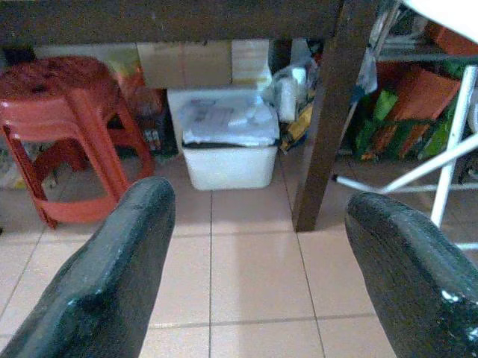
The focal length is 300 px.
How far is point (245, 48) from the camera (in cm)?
102.8
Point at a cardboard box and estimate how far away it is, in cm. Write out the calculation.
Location: (173, 65)
Edges: (142, 66), (230, 63)
Apparent size = sqrt((230 - 142)^2 + (66 - 63)^2) = 88 px
Physical size: about 29.7 cm
Distance from the camera = focal length * physical size / apparent size = 300 * 29.7 / 88 = 101.2 cm
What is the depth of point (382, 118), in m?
1.03
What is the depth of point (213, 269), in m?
0.90
